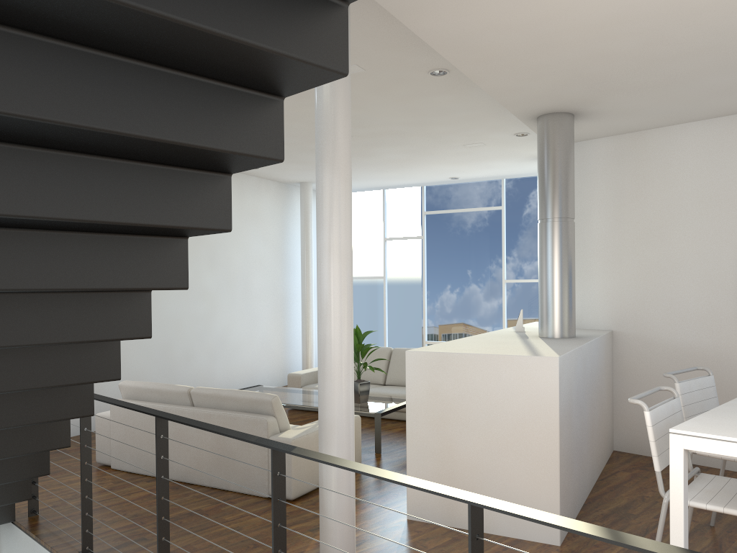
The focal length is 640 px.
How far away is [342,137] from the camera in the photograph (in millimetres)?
2562

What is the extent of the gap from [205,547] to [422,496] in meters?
1.05

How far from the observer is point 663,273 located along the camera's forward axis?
4.22 m

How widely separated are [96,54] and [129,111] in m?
0.13

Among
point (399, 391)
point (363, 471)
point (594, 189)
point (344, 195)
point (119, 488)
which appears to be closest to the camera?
point (363, 471)

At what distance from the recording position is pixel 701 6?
239 centimetres

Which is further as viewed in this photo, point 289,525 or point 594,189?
point 594,189

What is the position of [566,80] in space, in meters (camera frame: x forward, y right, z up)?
(3.23, 1.00, 1.08)

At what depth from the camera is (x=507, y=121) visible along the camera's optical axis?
4.82 metres

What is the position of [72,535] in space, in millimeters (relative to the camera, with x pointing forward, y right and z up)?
(3027, -1405, -1148)

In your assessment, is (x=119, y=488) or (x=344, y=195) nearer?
(x=344, y=195)

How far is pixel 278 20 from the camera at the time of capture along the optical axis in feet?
4.43

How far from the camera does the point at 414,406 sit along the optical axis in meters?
3.17

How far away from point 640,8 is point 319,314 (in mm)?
1692

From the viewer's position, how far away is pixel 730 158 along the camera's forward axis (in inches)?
155

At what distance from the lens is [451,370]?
307 centimetres

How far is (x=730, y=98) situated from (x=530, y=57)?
146cm

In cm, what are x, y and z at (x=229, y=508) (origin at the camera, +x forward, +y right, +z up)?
(337, -73, -114)

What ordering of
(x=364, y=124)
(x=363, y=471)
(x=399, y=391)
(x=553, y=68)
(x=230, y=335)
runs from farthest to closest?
(x=230, y=335) → (x=399, y=391) → (x=364, y=124) → (x=553, y=68) → (x=363, y=471)

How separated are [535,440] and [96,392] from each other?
12.6 feet

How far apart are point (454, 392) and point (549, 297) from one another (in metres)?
1.14

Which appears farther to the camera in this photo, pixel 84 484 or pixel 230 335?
pixel 230 335

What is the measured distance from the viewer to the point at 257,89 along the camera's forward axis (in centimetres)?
159
